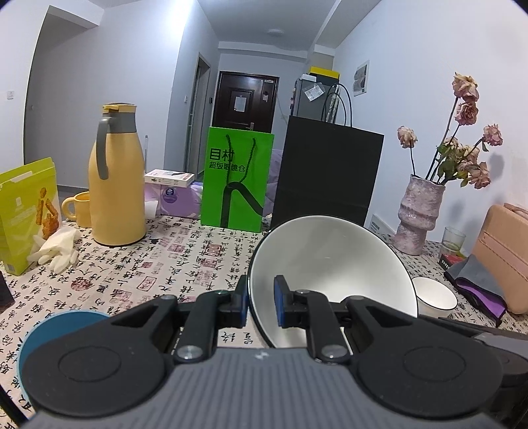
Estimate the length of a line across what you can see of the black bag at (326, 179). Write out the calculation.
Actual size ≈ 26.3 cm
Endpoints: (279, 171), (373, 188)
Size in the image = √((373 - 279)² + (188 - 171)²) = 96 px
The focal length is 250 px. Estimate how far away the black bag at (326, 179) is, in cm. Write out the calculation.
Depth = focal length · actual size / size in the image = 250 · 26.3 / 96 = 68.5 cm
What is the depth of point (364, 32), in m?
1.971
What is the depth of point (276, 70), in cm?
443.9
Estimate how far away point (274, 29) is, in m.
3.190
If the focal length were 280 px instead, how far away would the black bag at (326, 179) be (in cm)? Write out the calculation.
Depth = focal length · actual size / size in the image = 280 · 26.3 / 96 = 76.7 cm
